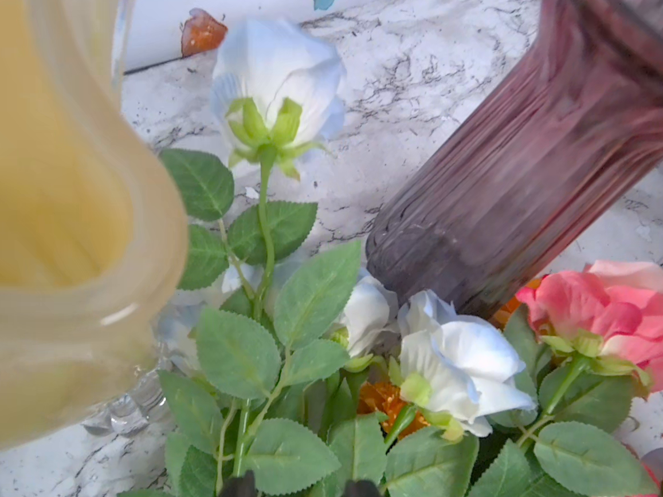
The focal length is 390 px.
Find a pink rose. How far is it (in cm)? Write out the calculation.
Pixel: (607, 311)
Edge pixels: (590, 356), (632, 262)
Size in pixels = sqrt((632 - 590)^2 + (356 - 262)^2) = 103 px
True size: about 5.4 cm
Depth = focal length * true size / size in pixels = 390 * 5.4 / 103 = 20.4 cm
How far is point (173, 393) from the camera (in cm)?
20.9
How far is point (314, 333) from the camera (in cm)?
18.8
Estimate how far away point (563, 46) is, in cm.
12.5
